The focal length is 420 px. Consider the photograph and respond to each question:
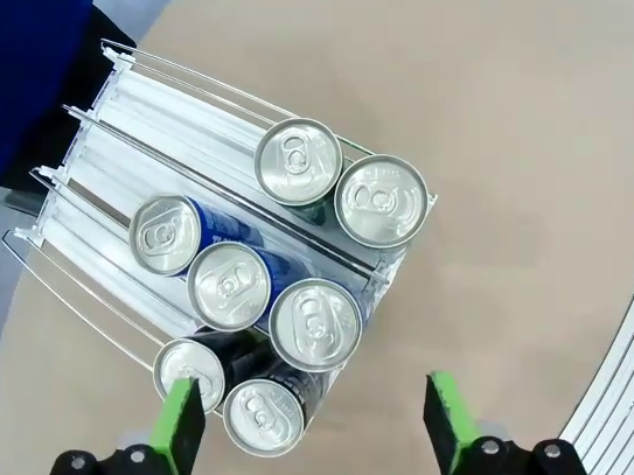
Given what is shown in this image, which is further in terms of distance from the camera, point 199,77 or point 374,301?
point 199,77

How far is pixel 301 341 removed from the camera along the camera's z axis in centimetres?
22.5

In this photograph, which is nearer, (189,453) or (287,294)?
(189,453)

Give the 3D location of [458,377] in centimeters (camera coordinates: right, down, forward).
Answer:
(12.6, 12.3, 34.5)

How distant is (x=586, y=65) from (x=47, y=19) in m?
0.660

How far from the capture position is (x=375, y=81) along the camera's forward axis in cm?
37.8

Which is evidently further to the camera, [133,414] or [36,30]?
[36,30]

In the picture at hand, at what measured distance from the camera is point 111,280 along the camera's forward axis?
15.62 inches

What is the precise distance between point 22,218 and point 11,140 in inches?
49.42

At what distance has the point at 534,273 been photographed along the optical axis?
343mm

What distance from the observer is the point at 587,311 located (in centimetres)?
33.1

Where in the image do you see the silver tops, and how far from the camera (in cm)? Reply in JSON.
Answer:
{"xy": [317, 323], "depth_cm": 22.5}

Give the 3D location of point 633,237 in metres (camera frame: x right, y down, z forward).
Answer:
(0.309, -0.003, 0.329)

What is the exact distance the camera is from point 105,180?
40.8 cm

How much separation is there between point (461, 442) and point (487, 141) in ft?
1.048

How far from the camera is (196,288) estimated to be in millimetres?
241

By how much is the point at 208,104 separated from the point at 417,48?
0.704 feet

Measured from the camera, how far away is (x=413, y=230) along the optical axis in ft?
0.736
